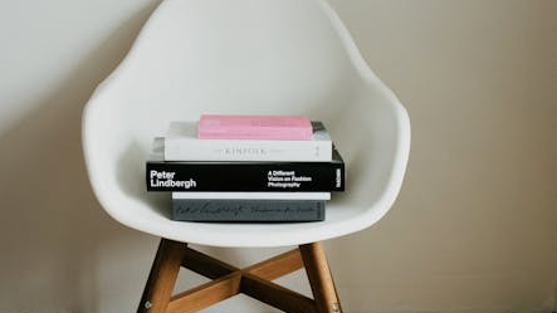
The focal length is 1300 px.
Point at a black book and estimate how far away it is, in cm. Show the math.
Pixel: (244, 174)
Endpoints: (146, 174), (345, 176)
Size in pixels = sqrt((345 - 146)^2 + (176 - 174)^2) = 199 px
Physical size: about 33.4 cm
Depth = focal length * physical size / size in pixels = 1300 * 33.4 / 199 = 218.2 cm
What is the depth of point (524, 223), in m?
2.742
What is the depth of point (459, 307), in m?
2.764
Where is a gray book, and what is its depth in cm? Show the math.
Pixel: (247, 210)
Endpoints: (172, 209), (325, 211)
Size in pixels = sqrt((325 - 172)^2 + (211 - 209)^2) = 153 px
Physical size: about 25.6 cm
Depth = focal length * physical size / size in pixels = 1300 * 25.6 / 153 = 217.5 cm
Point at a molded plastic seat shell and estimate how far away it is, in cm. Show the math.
Pixel: (244, 78)
Endpoints: (91, 98), (405, 111)
Size in pixels = sqrt((405 - 91)^2 + (111 - 98)^2) = 314 px
Physical size: about 60.6 cm
Depth = focal length * physical size / size in pixels = 1300 * 60.6 / 314 = 250.9 cm
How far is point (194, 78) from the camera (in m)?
2.541
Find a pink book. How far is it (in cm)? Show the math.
Pixel: (254, 127)
Endpoints: (199, 126), (312, 127)
Size in pixels = sqrt((312 - 199)^2 + (127 - 126)^2) = 113 px
Physical size: about 19.4 cm
Depth = focal length * physical size / size in pixels = 1300 * 19.4 / 113 = 223.2 cm
